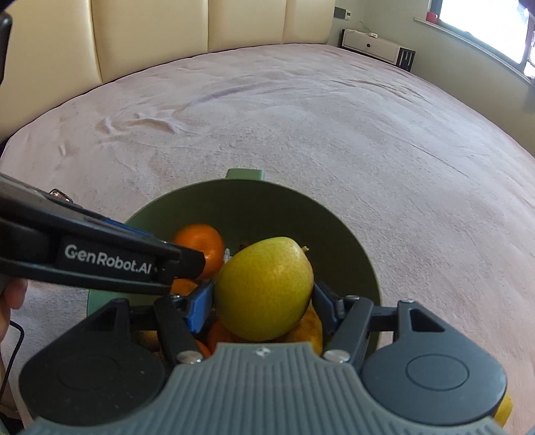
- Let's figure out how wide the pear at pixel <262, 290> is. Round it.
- 6 centimetres.
